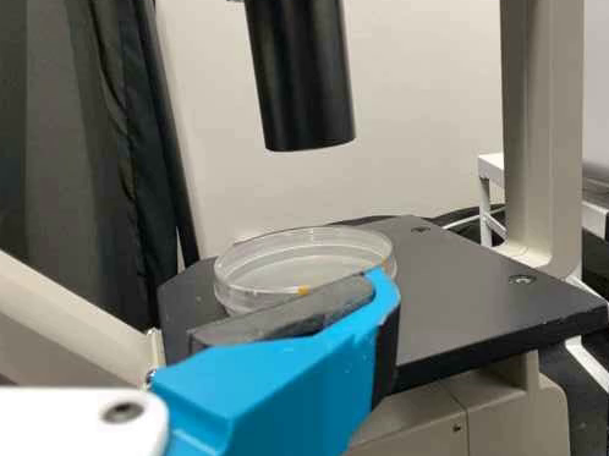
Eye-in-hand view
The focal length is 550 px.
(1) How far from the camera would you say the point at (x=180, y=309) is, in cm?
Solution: 28.6 centimeters
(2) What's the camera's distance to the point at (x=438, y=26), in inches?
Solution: 40.7 inches
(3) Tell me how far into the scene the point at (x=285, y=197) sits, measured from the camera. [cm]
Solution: 112.4 centimeters
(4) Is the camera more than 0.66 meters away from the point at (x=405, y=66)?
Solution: Yep
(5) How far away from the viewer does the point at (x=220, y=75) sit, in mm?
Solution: 1052 millimeters
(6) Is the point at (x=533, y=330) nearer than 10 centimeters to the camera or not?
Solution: Nope
